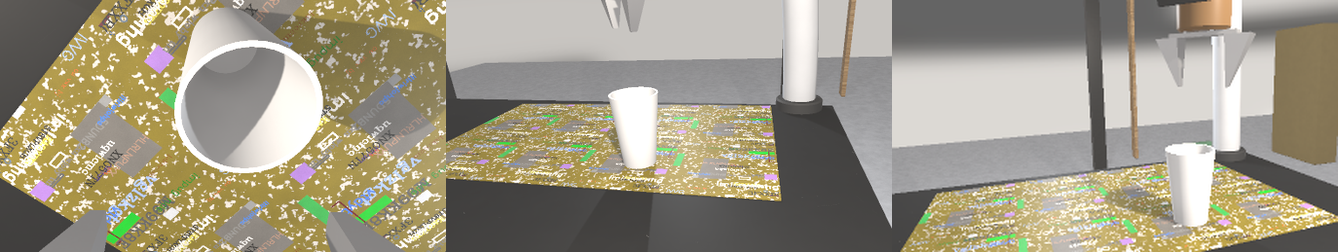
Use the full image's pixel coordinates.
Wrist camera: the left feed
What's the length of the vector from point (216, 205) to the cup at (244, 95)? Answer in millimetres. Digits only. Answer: 126
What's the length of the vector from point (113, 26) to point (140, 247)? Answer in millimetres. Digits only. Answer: 200
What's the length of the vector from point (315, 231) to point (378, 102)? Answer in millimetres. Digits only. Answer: 128
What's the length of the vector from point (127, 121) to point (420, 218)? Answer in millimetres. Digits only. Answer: 264
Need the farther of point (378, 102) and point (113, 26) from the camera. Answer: point (378, 102)
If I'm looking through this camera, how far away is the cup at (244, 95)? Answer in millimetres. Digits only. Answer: 280
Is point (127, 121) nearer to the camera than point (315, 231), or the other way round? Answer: point (127, 121)
